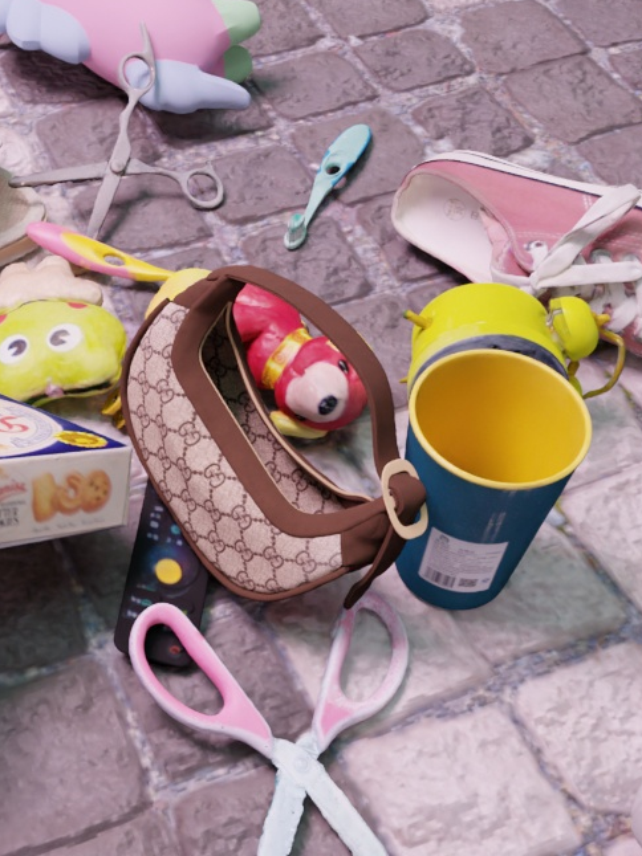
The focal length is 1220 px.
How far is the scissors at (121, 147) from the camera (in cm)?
78.4
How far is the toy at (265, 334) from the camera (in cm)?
68.0
